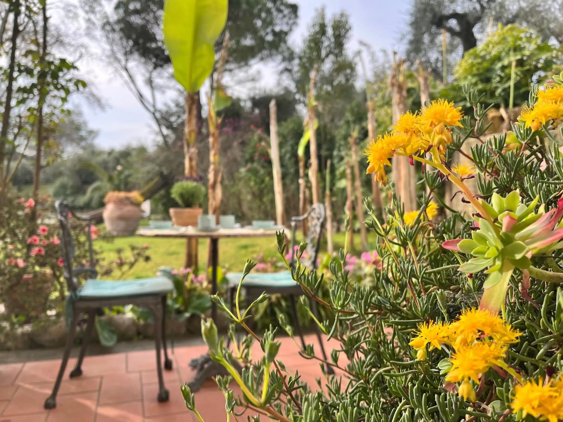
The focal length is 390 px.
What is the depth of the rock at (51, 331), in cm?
241.6
